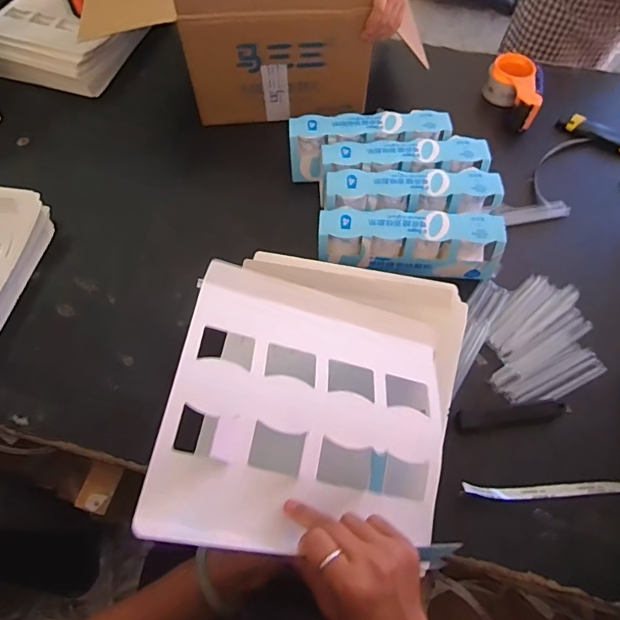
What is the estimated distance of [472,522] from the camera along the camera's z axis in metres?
0.592

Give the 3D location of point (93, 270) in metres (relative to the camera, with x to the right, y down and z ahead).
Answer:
(-0.356, -0.065, 0.766)

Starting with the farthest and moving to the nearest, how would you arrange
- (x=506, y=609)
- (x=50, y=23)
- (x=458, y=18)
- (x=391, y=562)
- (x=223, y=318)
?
(x=458, y=18), (x=50, y=23), (x=506, y=609), (x=223, y=318), (x=391, y=562)

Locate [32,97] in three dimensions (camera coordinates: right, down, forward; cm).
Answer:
(-56.0, -42.9, 94.1)

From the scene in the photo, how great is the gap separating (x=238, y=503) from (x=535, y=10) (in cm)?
144.1

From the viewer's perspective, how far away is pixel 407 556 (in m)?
0.355

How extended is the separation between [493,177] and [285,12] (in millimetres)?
418

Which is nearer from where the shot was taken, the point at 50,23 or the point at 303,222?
the point at 303,222

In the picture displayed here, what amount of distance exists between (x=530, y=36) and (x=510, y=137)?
0.608 metres

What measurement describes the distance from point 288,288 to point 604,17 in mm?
1262

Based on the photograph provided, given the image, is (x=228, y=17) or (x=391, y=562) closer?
(x=391, y=562)

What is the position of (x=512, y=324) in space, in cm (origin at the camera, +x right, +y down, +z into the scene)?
(30.3, 2.2, 69.9)

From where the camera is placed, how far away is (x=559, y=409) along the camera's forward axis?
2.111ft

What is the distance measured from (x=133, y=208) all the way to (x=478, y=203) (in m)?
0.585

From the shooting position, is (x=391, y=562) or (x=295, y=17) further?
(x=295, y=17)

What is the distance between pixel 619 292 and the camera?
0.763m

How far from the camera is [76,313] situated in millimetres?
728

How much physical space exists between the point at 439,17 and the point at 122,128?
7.059 ft

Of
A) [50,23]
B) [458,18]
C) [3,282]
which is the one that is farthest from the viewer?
[458,18]

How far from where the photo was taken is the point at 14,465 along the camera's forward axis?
0.730 m

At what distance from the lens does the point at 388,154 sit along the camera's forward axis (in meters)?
0.743

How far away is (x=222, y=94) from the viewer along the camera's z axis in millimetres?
844

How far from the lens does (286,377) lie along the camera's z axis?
0.446m
